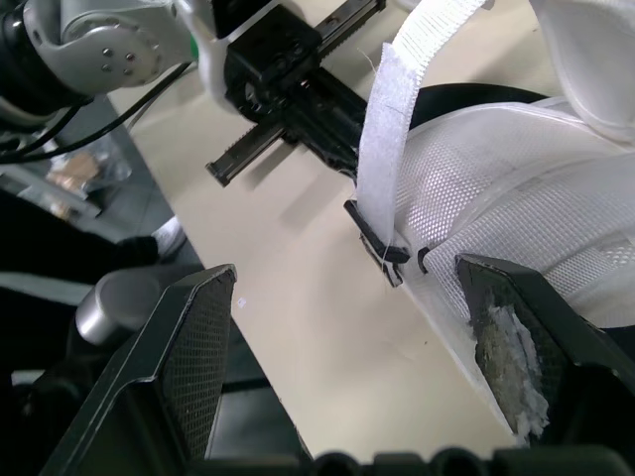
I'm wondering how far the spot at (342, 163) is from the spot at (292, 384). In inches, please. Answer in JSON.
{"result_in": 4.2}

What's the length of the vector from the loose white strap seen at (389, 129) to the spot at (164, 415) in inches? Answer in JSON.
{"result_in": 3.0}

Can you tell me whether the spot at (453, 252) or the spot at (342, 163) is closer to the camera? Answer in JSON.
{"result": "spot at (453, 252)"}

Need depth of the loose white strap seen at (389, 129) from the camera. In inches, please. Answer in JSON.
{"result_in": 3.7}

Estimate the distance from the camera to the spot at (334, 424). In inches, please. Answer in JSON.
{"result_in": 6.6}

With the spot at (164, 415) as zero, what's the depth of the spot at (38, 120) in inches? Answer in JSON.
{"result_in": 7.3}

